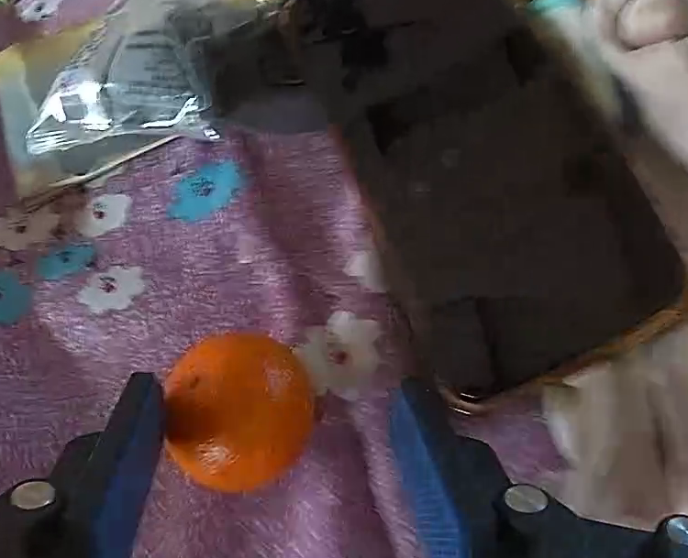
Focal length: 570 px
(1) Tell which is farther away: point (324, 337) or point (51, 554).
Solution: point (324, 337)
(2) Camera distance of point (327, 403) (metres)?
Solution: 0.141
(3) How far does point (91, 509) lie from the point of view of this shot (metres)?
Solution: 0.068
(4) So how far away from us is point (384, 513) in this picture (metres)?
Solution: 0.128
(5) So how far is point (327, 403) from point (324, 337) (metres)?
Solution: 0.018
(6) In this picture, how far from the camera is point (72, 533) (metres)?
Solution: 0.064
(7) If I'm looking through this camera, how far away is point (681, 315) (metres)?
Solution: 0.127
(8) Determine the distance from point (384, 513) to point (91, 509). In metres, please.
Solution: 0.079
